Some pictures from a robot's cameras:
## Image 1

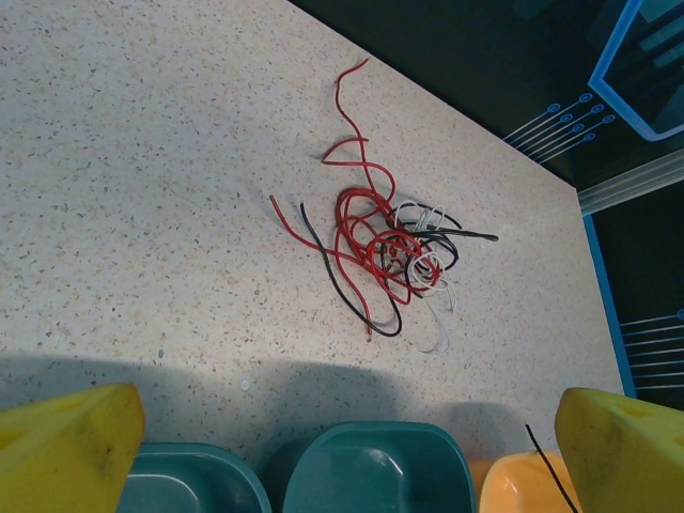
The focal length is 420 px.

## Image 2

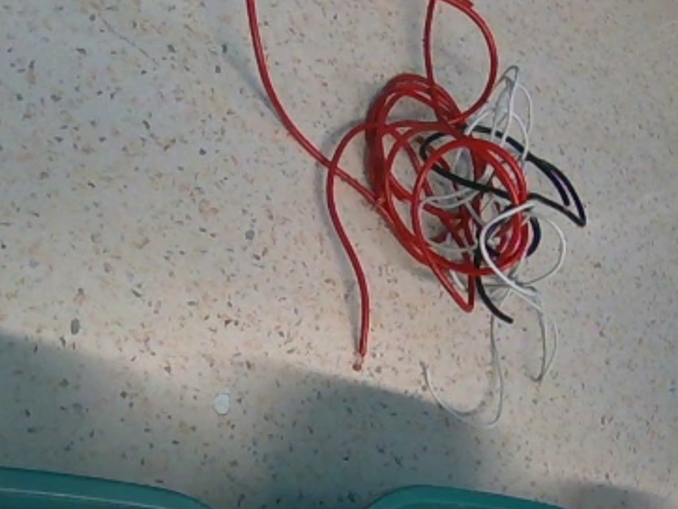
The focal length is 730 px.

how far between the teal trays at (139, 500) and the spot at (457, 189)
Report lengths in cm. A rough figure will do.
Roughly 25 cm.
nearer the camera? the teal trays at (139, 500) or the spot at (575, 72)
Closer: the teal trays at (139, 500)
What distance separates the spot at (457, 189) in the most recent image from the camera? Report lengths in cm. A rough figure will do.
Approximately 38 cm.
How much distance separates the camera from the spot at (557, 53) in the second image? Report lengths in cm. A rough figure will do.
Maybe 50 cm.
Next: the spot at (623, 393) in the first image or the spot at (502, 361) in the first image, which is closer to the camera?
The spot at (502, 361) in the first image.
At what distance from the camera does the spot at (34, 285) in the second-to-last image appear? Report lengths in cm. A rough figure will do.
The spot at (34, 285) in the second-to-last image sits about 25 cm away.
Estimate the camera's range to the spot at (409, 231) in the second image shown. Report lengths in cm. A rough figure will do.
Its depth is about 35 cm.
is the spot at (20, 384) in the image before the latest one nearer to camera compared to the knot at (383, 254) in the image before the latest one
Yep
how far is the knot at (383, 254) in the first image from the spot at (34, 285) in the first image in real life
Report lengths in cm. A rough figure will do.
It's about 28 cm.
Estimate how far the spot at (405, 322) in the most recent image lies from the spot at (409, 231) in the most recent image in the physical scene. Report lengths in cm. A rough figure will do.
~4 cm
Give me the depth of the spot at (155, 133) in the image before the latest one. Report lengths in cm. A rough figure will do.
The depth is 32 cm.
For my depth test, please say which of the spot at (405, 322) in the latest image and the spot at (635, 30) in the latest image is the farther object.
The spot at (635, 30) in the latest image sits farther back.
